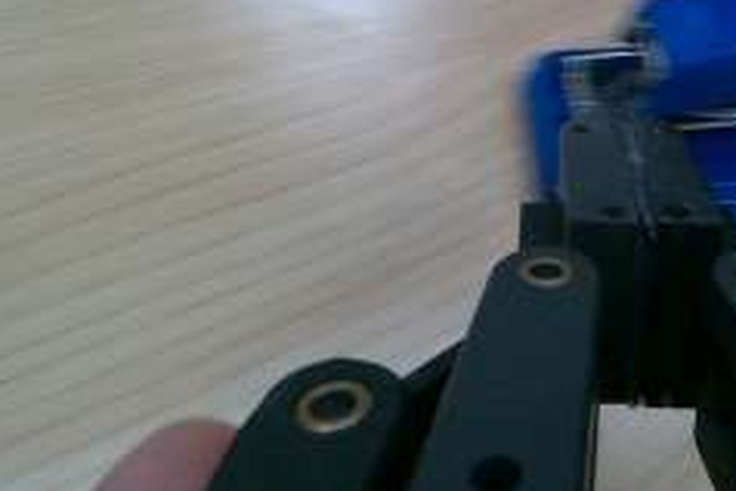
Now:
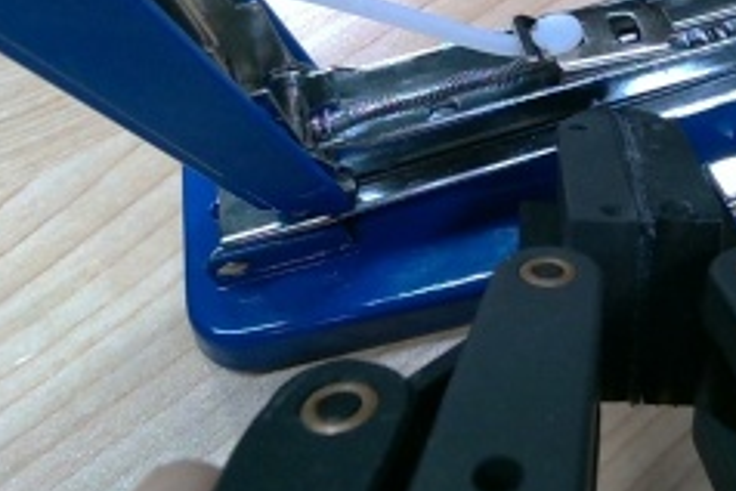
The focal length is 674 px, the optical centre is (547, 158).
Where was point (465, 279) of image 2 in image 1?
out of view
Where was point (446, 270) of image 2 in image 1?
[722, 187]
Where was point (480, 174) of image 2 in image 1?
out of view
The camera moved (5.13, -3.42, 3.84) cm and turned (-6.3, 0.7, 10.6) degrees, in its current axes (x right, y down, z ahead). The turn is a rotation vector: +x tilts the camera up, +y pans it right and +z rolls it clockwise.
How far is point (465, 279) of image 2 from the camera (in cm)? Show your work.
In image 1: out of view, so can't triangulate
Depth ≈ 10.6 cm
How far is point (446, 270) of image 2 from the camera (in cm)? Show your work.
In image 1: (722, 187)
Lens distortion: small
With the camera's turn undone = (722, 187) rotated by (6.3, -0.7, -10.6) degrees = (709, 81)
Parallax in x = 709 − 446 = 263 px
Pixels from centre = 709 − 547 = 162 px
Depth = (focal length × move right − pixels from centre × move ahead) ÷ parallax = (674 × 5.13 − 162 × 3.84) ÷ 263 = (3457.62 − 622.08) ÷ 263 = 2835.54 ÷ 263 = 10.8 cm
